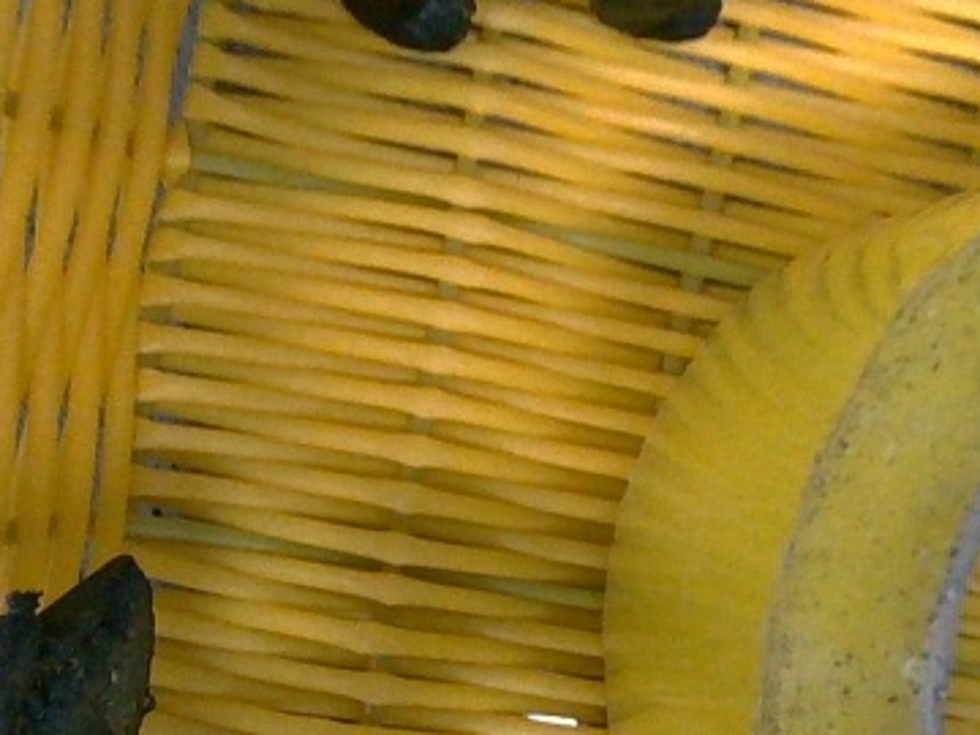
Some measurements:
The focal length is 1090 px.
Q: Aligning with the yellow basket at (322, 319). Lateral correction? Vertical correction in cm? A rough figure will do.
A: Move 3 centimetres to the left and 1 centimetre up to align with the yellow basket at (322, 319).
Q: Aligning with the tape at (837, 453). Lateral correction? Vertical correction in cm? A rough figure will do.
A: Move 2 centimetres to the right and 2 centimetres up to align with the tape at (837, 453).
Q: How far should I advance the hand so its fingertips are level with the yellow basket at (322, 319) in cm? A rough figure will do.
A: Around 4 centimetres forward.
